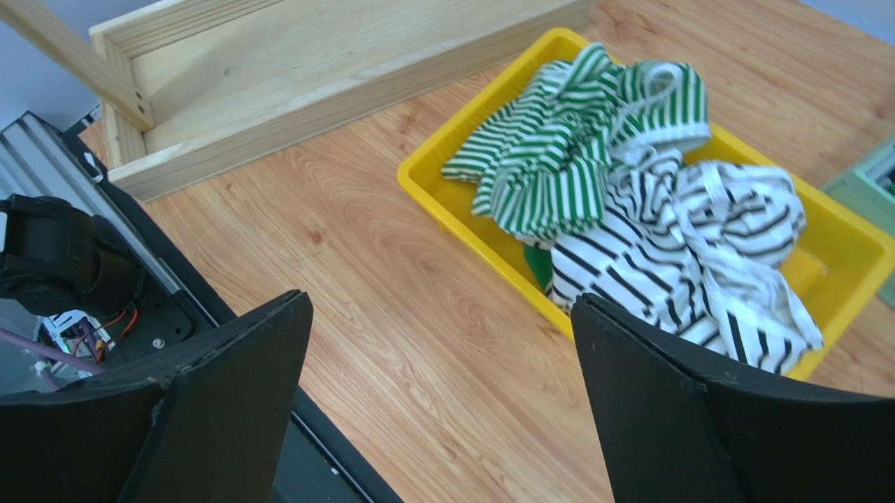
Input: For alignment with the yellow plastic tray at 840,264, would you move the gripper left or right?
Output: right
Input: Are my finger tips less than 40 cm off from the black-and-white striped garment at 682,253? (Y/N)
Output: Y.
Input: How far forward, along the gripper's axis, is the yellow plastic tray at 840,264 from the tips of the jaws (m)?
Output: 0.168
